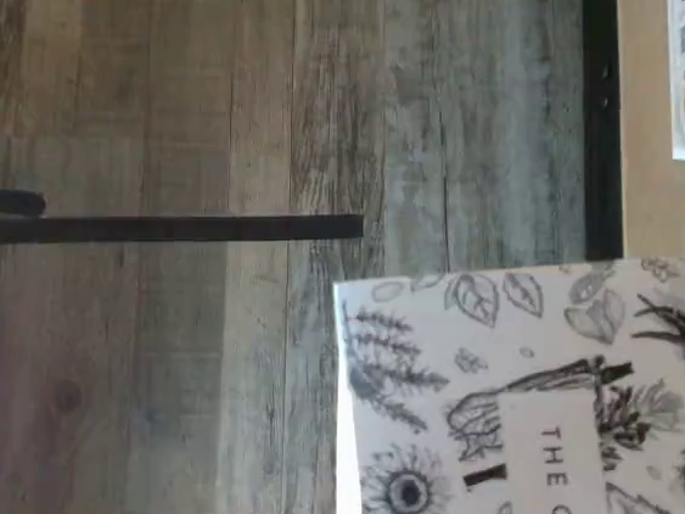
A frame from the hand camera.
depth of the spot at pixel 10,372 ~0.533 m
What distance separates the spot at pixel 561,129 from the camera? ~0.574 m
what depth is the spot at pixel 500,77 at ~0.581 m
camera to the spot at pixel 425,9 distance pls ~0.590 m
how far away is the spot at pixel 78,48 from the camera in this shot ~0.581 m
How far does the spot at pixel 425,9 sit from the spot at pixel 10,372? ~0.419 m
What distance is the spot at pixel 16,128 from the camera at? ~0.568 m
